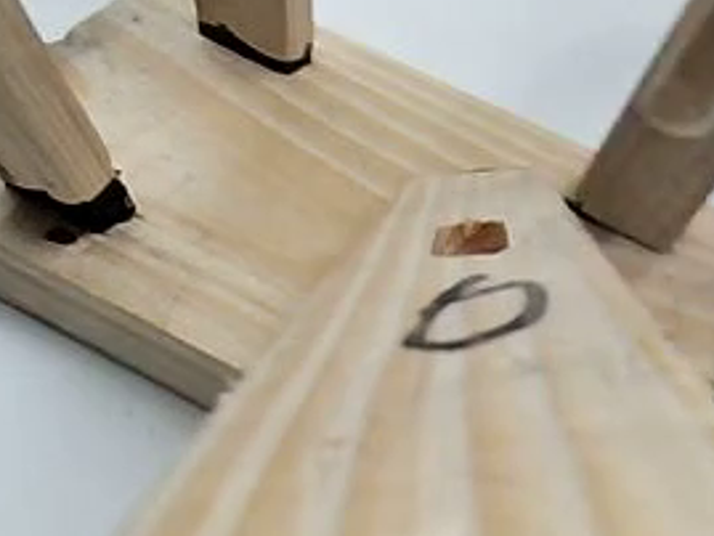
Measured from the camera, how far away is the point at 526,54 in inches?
13.40

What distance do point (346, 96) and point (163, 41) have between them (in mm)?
64

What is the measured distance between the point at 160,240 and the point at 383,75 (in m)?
0.101

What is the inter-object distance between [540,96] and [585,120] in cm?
2.0

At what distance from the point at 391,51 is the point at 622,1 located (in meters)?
0.114

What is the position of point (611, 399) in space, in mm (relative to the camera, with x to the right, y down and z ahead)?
(30, 15, 91)

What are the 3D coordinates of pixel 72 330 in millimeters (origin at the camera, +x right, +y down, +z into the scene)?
(-79, 19, 236)

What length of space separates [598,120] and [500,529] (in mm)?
272

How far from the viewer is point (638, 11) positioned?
36.5 centimetres

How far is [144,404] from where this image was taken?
0.226 metres

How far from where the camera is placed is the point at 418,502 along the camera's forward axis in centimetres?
7.6

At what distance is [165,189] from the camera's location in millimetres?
248

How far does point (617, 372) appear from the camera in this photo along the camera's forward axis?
0.320ft

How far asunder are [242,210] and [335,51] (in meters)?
0.081

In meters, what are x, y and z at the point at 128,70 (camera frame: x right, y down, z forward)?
(-0.071, -0.060, 0.282)

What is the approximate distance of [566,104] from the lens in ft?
1.054

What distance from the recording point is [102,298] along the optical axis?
0.220 m

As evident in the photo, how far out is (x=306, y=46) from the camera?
0.948 ft
